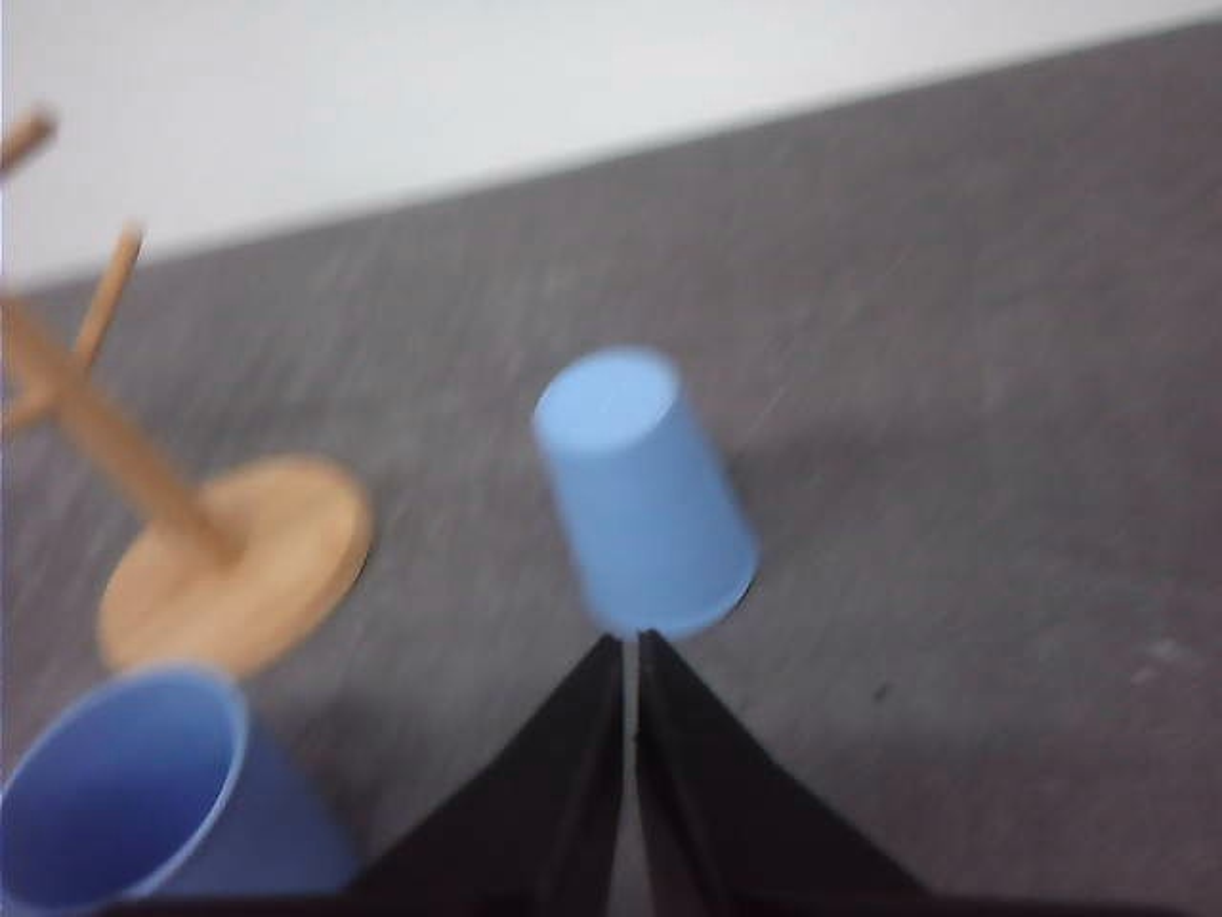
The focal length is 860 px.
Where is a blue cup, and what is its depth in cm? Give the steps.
Location: (663, 553)
Endpoints: (578, 361), (696, 629)
Span in pixels = √((696 − 578)² + (629 − 361)²) = 293 px
Actual span ≈ 12.5 cm
Distance = focal length × actual span / span in pixels = 860 × 12.5 / 293 = 36.7 cm
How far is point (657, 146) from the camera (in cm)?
72.2
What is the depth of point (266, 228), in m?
0.80
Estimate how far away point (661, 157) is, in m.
0.70
